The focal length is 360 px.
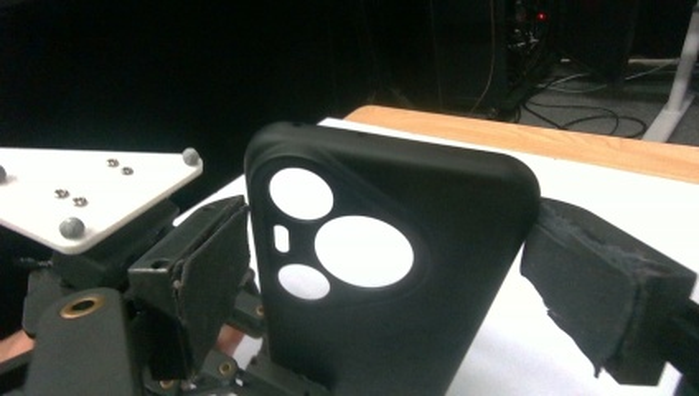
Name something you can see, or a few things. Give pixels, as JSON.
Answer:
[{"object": "black case", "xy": [388, 273]}]

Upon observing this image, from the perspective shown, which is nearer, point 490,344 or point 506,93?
point 490,344

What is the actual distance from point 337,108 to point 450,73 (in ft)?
1.645

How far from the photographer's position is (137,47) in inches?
33.96

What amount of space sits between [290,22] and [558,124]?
119.3cm

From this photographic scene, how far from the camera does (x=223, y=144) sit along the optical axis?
3.725ft

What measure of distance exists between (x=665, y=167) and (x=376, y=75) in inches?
51.28

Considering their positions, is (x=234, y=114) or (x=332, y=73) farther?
(x=332, y=73)

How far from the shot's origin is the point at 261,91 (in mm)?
1213

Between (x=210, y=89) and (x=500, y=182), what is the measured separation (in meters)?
1.114

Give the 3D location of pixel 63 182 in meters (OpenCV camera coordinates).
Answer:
(-0.106, -0.006, 0.132)

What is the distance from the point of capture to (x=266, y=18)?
116.6 centimetres

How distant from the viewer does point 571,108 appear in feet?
5.320

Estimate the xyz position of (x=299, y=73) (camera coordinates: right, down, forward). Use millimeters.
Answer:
(-183, -460, 1329)

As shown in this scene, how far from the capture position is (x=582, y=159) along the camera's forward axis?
423 mm

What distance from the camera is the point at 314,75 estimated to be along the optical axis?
1.394m

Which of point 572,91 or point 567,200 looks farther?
point 572,91

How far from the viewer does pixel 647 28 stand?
159.4cm
